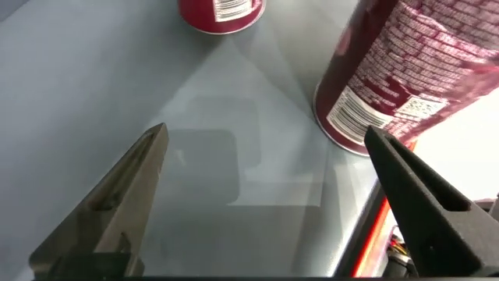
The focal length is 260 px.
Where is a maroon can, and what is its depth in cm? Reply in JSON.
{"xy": [219, 16], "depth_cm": 16.3}
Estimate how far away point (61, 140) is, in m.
0.151
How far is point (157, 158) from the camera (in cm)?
10.9
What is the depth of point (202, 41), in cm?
17.7
